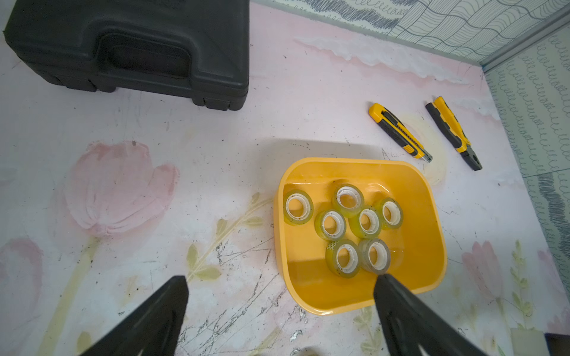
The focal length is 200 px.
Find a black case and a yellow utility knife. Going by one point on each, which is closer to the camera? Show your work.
Black case: pixel (173, 47), depth ≈ 24.0 cm
Yellow utility knife: pixel (386, 120), depth ≈ 37.7 cm
Depths: 24.0 < 37.7
Answer: black case
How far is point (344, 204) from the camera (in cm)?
31.1
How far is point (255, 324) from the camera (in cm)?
24.0
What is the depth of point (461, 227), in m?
0.390
